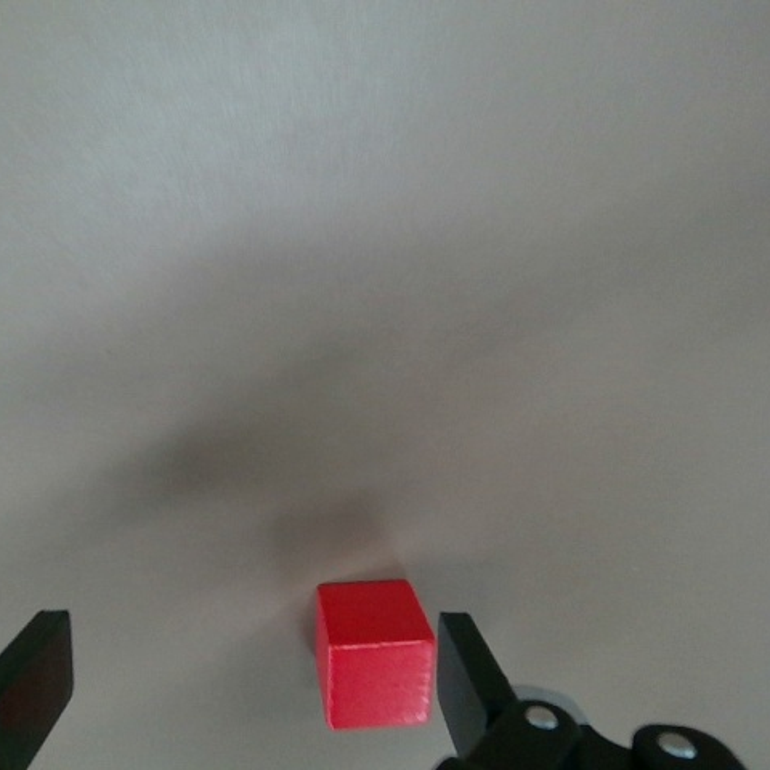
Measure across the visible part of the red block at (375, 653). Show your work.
Real size ≈ 6.7 cm
Edges: (372, 582), (379, 727)
Size in the image = √((379 - 372)² + (727 - 582)²) = 145 px
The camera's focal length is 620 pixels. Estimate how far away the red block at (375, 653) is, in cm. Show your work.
Distance = focal length × real size / size in the image = 620 × 6.7 / 145 = 28.6 cm
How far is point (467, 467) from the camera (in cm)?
31.1
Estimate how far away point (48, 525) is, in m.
0.299
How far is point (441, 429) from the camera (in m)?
0.303
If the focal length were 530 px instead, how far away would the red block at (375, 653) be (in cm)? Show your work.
Distance = focal length × real size / size in the image = 530 × 6.7 / 145 = 24.5 cm
